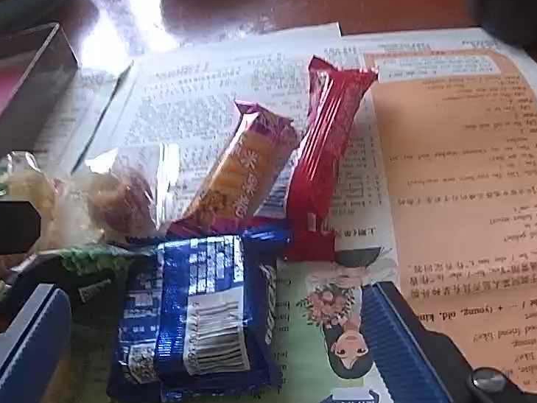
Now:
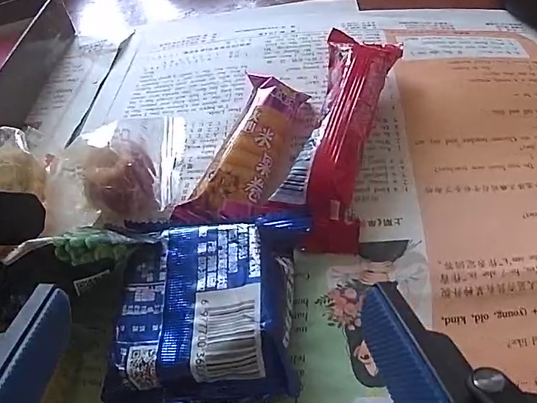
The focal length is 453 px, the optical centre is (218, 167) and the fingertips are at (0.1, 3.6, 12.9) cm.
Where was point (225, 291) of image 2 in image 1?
[213, 295]
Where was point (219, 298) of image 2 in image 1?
[207, 301]
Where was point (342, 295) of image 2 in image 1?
[320, 298]
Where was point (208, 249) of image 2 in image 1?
[198, 259]
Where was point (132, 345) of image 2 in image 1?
[133, 343]
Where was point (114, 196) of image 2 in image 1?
[115, 217]
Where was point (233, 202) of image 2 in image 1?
[222, 218]
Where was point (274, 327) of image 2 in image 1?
[256, 325]
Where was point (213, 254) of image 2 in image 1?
[203, 263]
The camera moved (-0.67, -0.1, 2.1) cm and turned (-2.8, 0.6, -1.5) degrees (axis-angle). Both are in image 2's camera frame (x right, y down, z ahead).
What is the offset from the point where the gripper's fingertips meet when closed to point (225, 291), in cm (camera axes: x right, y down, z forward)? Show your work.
Match in image 1: (213, 295)
Lens distortion: small
Corrected for the turn = (213, 295) rotated by (2.8, -0.6, 1.5) degrees = (205, 271)
Shift in x = 205 − 225 = -20 px
Pixels from centre = 205 − 218 = -13 px
Depth = (focal length × move right − pixels from centre × move ahead) / shift = (453 × (-0.67) − (-13) × 2.1) / (-20) = (-303.51 − (-27.3)) / (-20) = -276.21 / (-20) = 13.8 cm
Right of the camera = (x − centre x) × depth / focal length = (225 − 218) × 13.8 / 453 = 0.2 cm
Down from the camera = (y − centre y) × depth / focal length = (291 − 167) × 13.8 / 453 = 3.8 cm
Offset = (right, down, depth) − fingertips = (0.2, 3.8, 13.8) − (0.1, 3.6, 12.9) = (0.1, 0.2, 0.9) cm
Would the fingertips close on that exact spot? maybe
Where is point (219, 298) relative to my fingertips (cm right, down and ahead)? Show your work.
Match in image 1: (207, 301)
Lens distortion: small
Corrected for the turn = (207, 301) rotated by (2.8, -0.6, 1.5) degrees = (199, 277)
Shift in y = 277 − 298 = -21 px
Pixels from centre = 277 − 167 = 110 px
Depth = (focal length × move down − pixels from centre × move ahead) / shift = (453 × (-0.1) − 110 × 2.1) / (-21) = (-45.3 − 231) / (-21) = -276.3 / (-21) = 13.2 cm
Right of the camera = (x − centre x) × depth / focal length = (219 − 218) × 13.2 / 453 = 0.0 cm
Down from the camera = (y − centre y) × depth / focal length = (298 − 167) × 13.2 / 453 = 3.8 cm
Offset = (right, down, depth) − fingertips = (0.0, 3.8, 13.2) − (0.1, 3.6, 12.9) = (-0.1, 0.2, 0.3) cm
Would the fingertips close on that exact spot? yes
